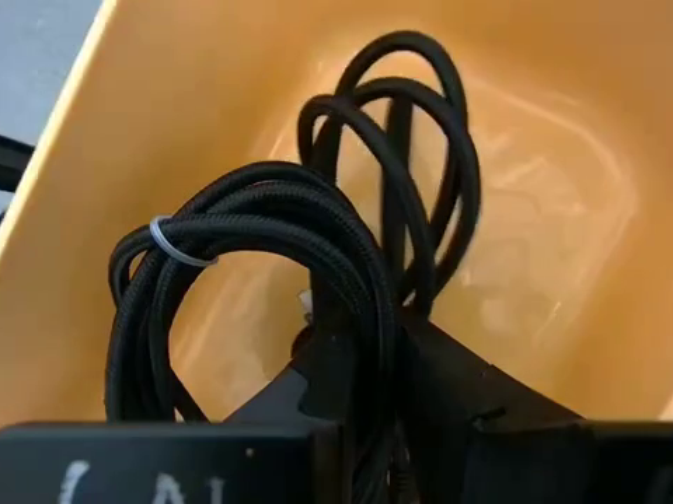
Q1. The point at x=527, y=160 farther than the point at x=456, y=475 by?
A1. 0.086 m

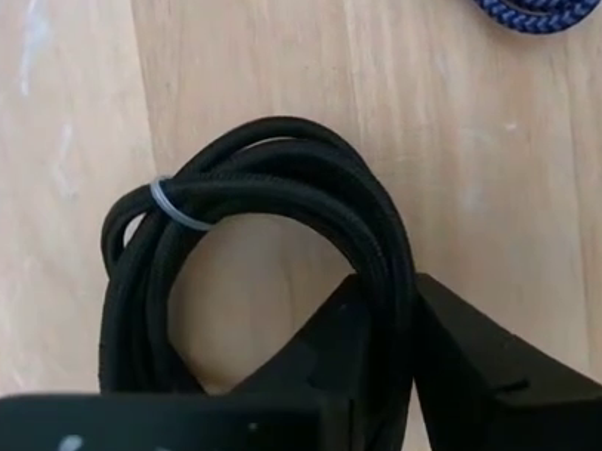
Q2. The point at x=92, y=175 farther than the point at x=380, y=416 by?
A2. 0.021 m

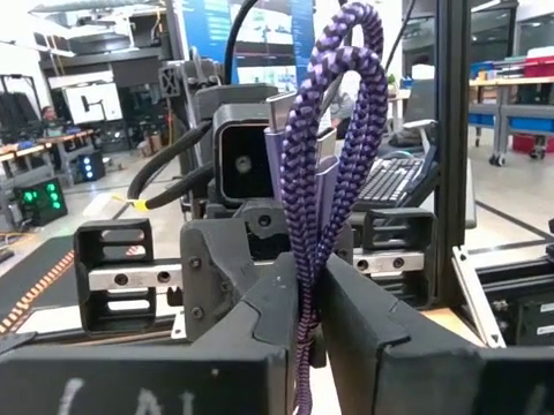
Q3. The point at x=528, y=170 farther than the point at x=423, y=223 by?
A3. 4.088 m

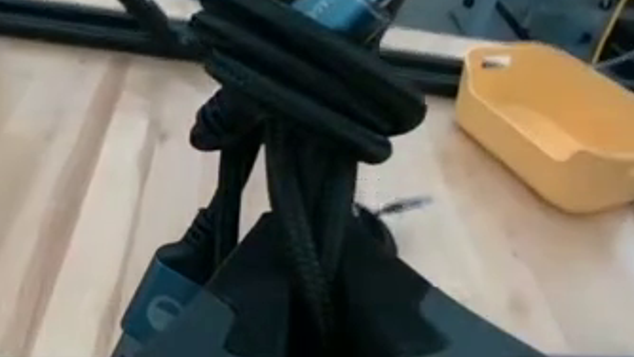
Q4. The point at x=562, y=46 farther than the yellow bin at x=570, y=128 by?
A4. 2.424 m

